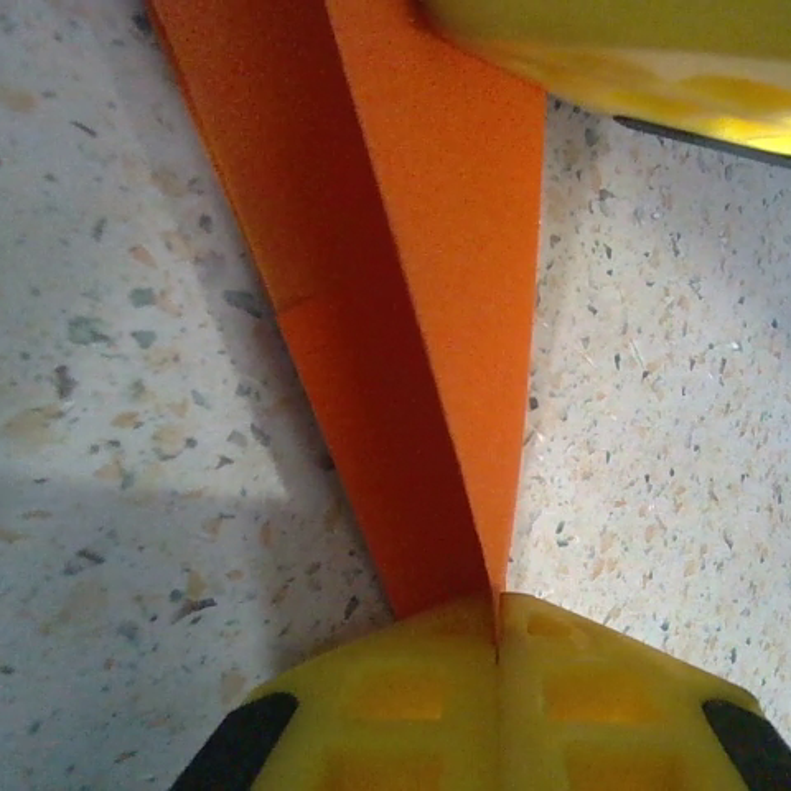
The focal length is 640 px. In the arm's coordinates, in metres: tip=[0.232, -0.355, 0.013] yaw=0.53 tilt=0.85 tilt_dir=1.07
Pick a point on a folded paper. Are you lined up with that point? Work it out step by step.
Folded paper: at (439, 297)
Spot straight below the gripper: (478, 621)
Offset right in the image: about -0.014 m
Offset up in the image: about 0.047 m
Image right, in the arm's axes = (cos(yaw), sin(yaw)) = (cos(0.53), sin(0.53)) = (0.863, 0.506)
Image up, in the arm's axes = (-sin(yaw), cos(yaw)) = (-0.506, 0.863)
Move = offset right * image right + offset up * image up = -0.014 * (0.863, 0.506) + 0.047 * (-0.506, 0.863) = (-0.036, 0.033) m
Target = tip + move = (0.232, -0.355) + (-0.036, 0.033) = (0.196, -0.322) m
Distance to move = sqrt((-0.036)^2 + 0.033^2) = 0.049 m
Lined up (within 0.02 m)? 0.049 >= 0.02, so no
